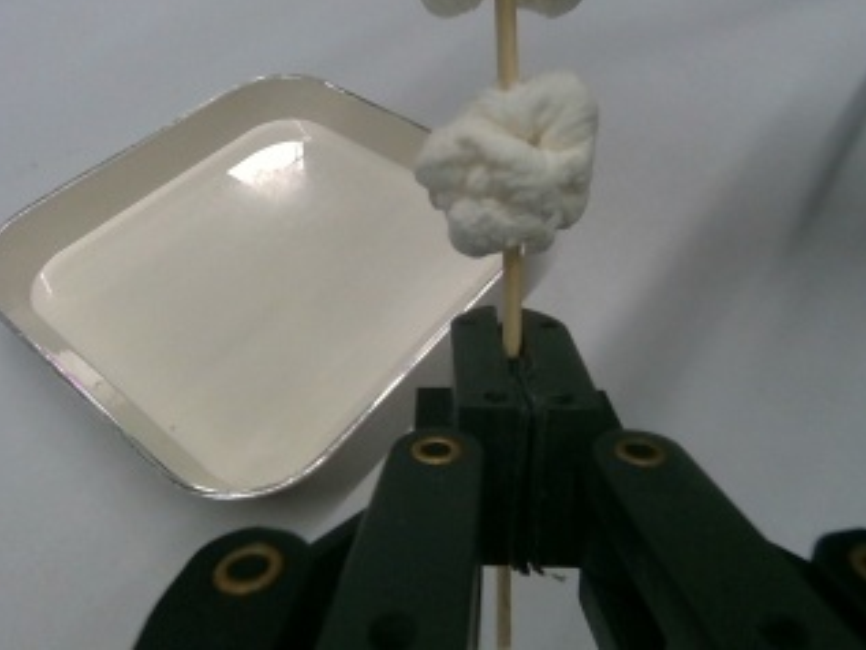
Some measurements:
Question: Which way does the shallow white tray near x=230, y=282 travel if it's shoved outward, away from the photo's middle, right or left?
Answer: left

Question: Would the shallow white tray near x=230, y=282 appear on the left or right if this photo were shown mirrored?
Answer: right

